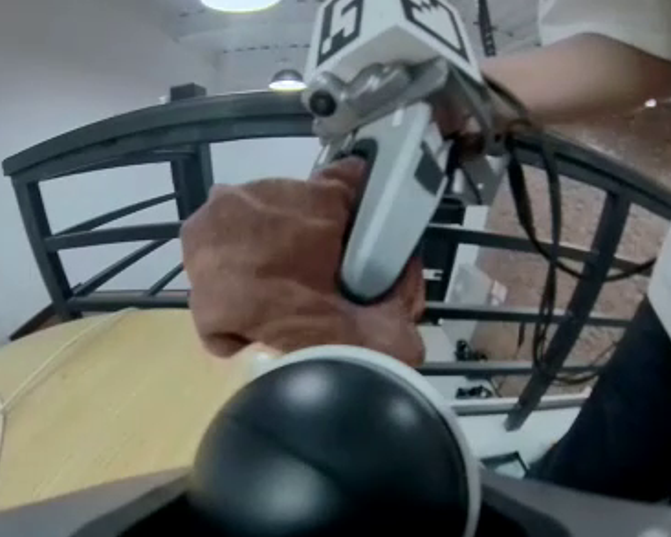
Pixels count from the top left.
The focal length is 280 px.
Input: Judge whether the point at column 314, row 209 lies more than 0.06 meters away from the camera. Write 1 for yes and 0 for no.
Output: 1
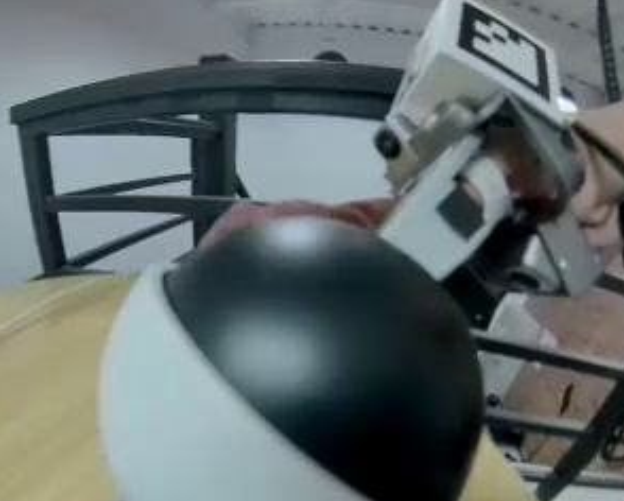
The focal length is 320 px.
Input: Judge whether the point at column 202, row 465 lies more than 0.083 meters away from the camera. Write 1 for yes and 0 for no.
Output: 0
